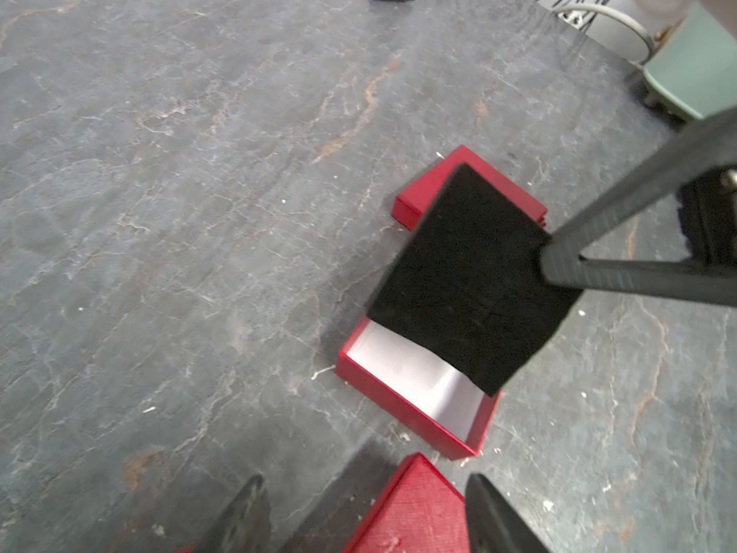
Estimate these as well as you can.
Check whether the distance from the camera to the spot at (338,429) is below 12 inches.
yes
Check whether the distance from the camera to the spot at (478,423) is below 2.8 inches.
no
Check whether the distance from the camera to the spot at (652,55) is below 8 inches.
no
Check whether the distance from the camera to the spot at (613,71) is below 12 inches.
no
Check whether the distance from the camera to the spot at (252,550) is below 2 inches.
no
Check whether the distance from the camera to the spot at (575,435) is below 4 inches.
no
